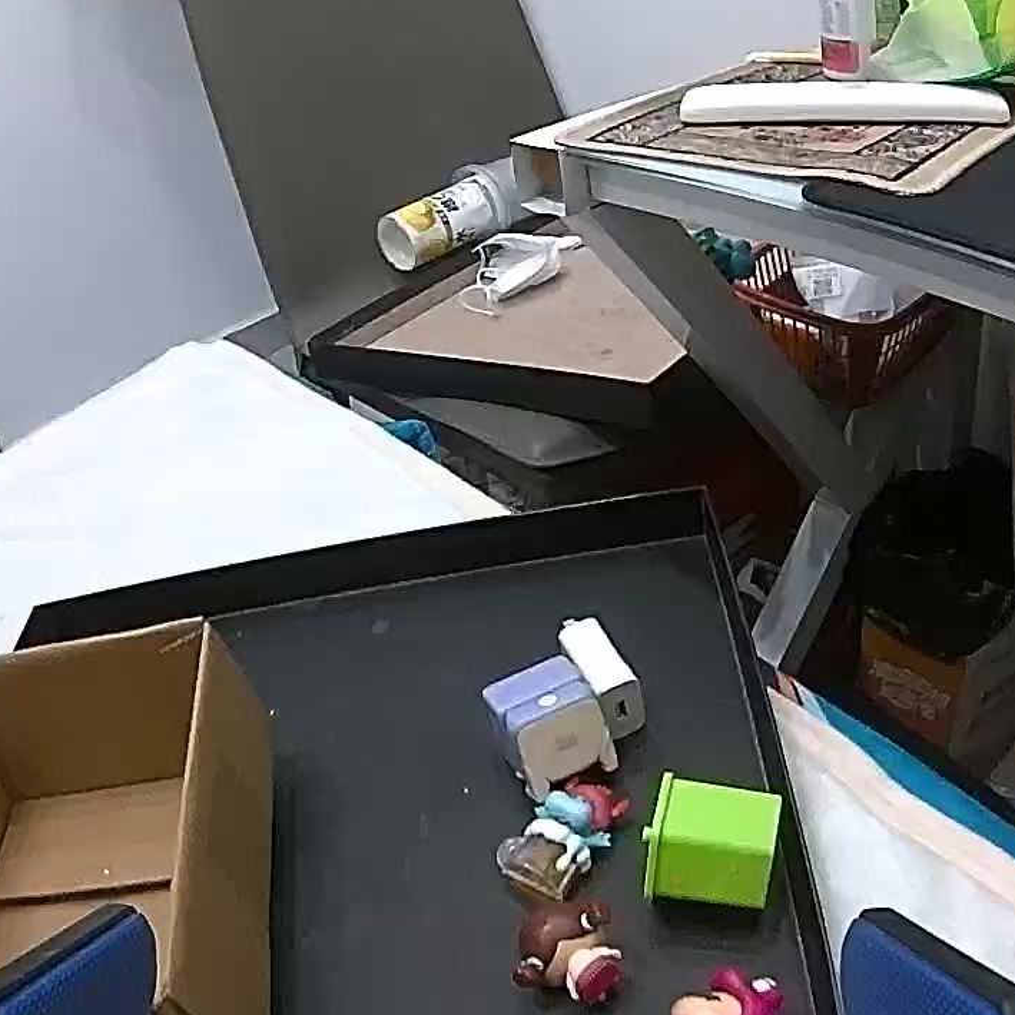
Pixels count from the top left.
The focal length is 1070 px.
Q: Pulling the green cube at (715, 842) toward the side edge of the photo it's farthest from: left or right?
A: left
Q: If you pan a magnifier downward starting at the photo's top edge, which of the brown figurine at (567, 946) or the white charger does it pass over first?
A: the white charger
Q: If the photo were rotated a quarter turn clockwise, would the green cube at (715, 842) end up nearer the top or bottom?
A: bottom
